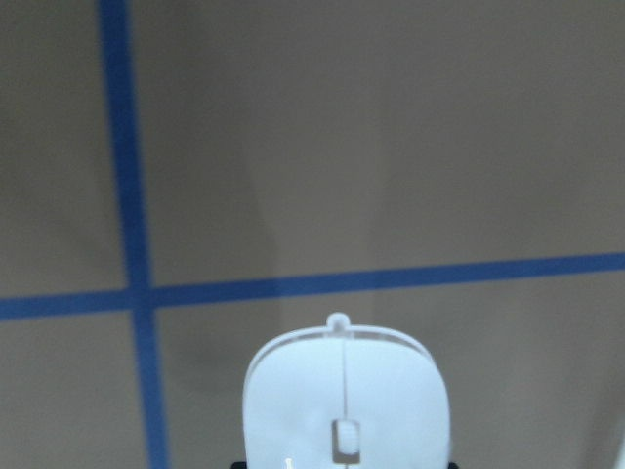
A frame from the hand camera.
The z-distance from the camera to pixel (x=446, y=217) is 201 millimeters.
Pixel (x=377, y=210) is at a depth of 194 millimeters.
The depth of pixel (x=439, y=421) is 143 millimeters.
The range from the camera to pixel (x=440, y=333) is 222 millimeters.
Pixel (x=162, y=245) has a depth from the camera of 184 millimeters.
